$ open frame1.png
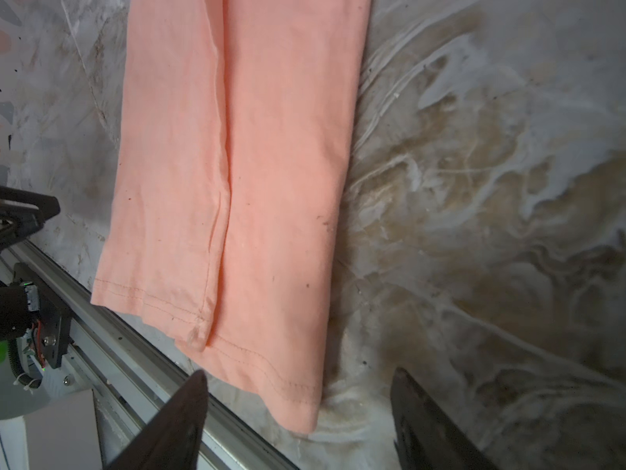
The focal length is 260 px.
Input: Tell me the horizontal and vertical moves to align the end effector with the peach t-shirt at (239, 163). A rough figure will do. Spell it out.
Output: Left by three centimetres and up by five centimetres.
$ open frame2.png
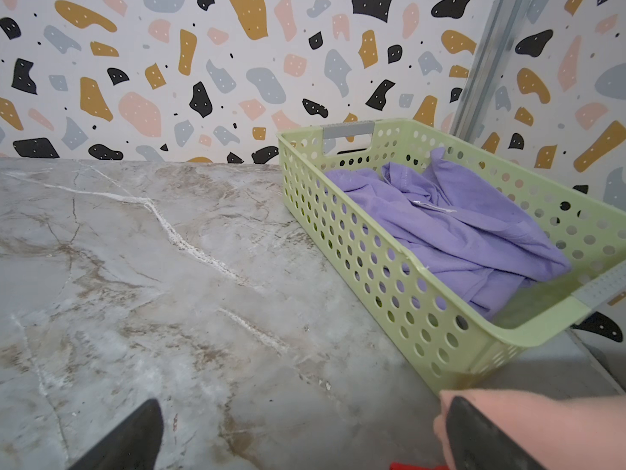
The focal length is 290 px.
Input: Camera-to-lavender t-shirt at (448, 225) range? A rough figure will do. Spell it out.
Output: Twenty-nine centimetres.
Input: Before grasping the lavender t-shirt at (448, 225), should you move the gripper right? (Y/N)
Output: Y.
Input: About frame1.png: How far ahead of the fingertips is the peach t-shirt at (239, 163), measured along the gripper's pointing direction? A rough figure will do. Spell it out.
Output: Ten centimetres.
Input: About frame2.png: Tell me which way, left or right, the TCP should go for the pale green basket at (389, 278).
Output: Right.
